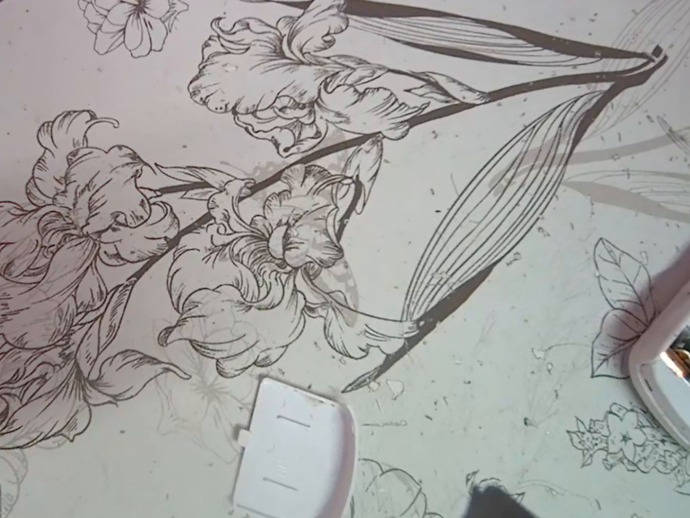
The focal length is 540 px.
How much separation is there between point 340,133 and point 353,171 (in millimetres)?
20

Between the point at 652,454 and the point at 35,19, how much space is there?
34.5 centimetres

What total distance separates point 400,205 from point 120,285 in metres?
0.139

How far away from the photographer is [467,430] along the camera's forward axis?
0.869 feet

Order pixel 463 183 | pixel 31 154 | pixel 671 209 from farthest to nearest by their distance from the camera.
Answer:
pixel 671 209
pixel 463 183
pixel 31 154

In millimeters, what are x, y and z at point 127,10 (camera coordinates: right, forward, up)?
(-112, 257, 121)

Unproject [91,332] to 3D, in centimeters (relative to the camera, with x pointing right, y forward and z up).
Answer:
(-10.6, 21.4, -2.9)

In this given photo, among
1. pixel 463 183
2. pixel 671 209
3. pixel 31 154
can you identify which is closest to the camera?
pixel 31 154

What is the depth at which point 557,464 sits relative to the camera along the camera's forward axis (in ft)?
0.907

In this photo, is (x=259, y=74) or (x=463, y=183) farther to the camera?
(x=463, y=183)

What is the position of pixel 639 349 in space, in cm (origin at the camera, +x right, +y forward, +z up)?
(12.7, 29.8, -3.6)

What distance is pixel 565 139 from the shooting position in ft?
1.080

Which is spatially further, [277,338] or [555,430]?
[555,430]

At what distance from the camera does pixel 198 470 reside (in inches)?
8.59

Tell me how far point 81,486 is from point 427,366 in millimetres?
154

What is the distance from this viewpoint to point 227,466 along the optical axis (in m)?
0.223

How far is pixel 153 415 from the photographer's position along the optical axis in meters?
0.216

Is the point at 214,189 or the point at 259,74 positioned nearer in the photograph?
the point at 214,189

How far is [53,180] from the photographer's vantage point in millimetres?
222

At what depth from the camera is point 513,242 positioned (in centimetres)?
30.0

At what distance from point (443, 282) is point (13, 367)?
196 mm

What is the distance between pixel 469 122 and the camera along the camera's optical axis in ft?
1.020

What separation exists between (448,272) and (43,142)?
0.656ft
